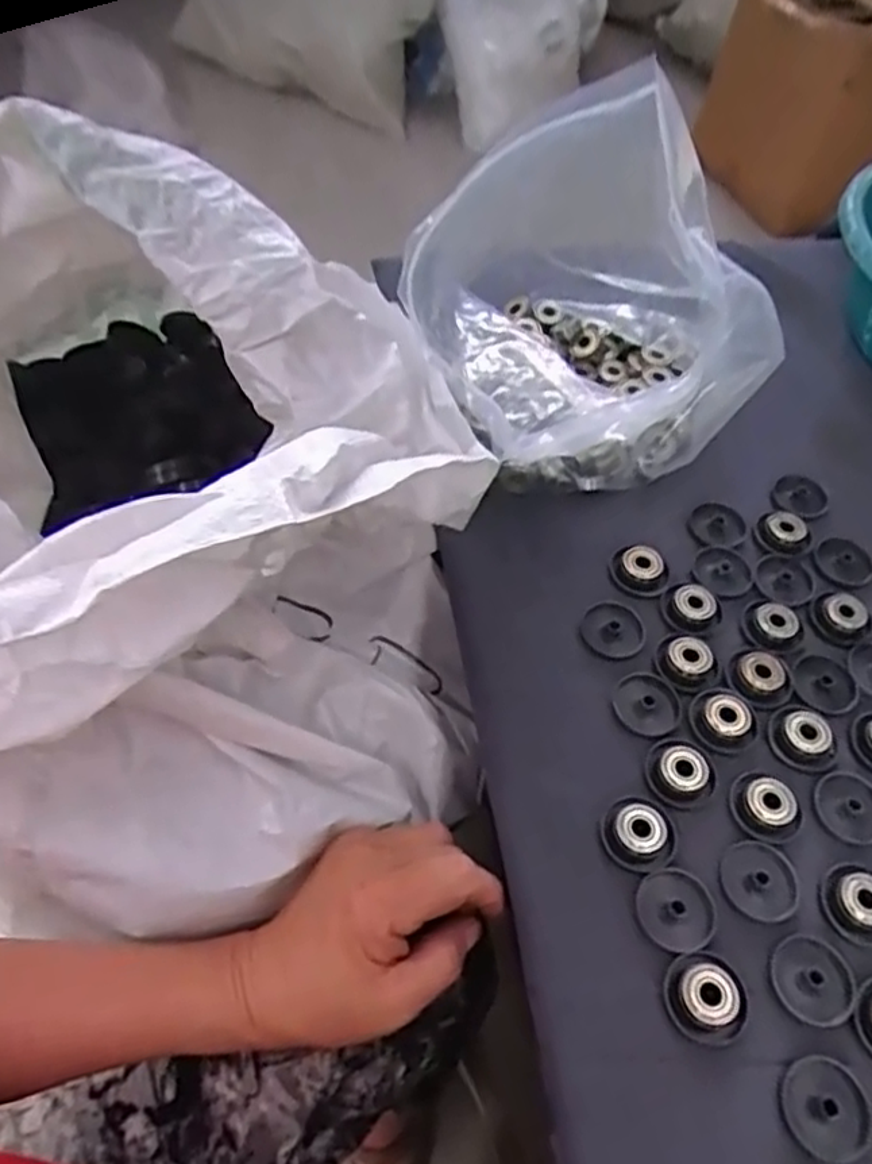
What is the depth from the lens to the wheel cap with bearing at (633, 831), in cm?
36.6
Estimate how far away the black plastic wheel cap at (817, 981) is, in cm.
33.5
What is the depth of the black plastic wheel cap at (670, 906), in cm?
34.7
